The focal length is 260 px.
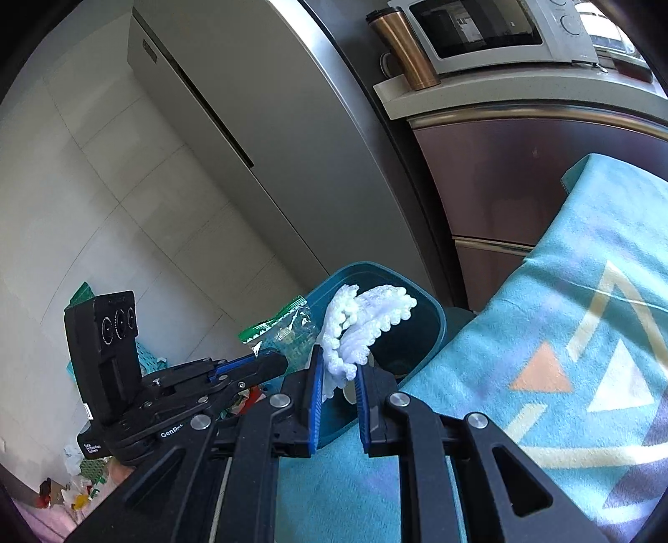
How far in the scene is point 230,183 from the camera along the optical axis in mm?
988

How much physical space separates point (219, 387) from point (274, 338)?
5.8 centimetres

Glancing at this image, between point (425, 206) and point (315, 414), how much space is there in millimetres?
609

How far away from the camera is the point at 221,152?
0.795 m

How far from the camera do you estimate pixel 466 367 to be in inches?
4.89

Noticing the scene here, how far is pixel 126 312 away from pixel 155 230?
110.4cm

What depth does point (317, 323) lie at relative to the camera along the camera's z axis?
0.353 m

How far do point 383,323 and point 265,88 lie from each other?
0.598 metres

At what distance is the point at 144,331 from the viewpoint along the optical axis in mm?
1014

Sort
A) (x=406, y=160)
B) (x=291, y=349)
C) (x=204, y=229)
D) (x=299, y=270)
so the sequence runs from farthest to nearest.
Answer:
(x=299, y=270)
(x=204, y=229)
(x=406, y=160)
(x=291, y=349)

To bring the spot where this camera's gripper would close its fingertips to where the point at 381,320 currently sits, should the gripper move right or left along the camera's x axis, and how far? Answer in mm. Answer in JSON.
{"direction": "right", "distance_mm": 21}

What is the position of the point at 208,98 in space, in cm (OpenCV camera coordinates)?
(-39.3, -59.1, 55.7)

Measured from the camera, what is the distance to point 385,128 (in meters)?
0.461

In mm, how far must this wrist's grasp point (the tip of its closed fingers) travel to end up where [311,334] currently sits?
73

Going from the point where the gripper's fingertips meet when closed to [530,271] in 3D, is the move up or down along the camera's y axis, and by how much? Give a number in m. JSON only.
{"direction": "up", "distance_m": 0.048}

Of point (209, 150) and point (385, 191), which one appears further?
point (209, 150)

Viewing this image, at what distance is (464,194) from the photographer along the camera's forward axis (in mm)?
487

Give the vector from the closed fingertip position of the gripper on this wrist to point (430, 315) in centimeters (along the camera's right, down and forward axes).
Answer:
(9.2, -1.1, 10.9)

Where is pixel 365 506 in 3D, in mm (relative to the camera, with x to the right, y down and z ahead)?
(15, 113, 97)

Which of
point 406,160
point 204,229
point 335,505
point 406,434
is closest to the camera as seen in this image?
point 406,434

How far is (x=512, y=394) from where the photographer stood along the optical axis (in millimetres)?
99

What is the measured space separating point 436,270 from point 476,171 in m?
0.325

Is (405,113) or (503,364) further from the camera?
(405,113)

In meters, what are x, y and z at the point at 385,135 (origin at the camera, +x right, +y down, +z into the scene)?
(0.104, -0.324, 0.461)

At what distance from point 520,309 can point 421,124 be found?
454 millimetres

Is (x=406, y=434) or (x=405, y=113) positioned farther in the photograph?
(x=405, y=113)

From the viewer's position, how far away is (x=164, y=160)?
900 millimetres
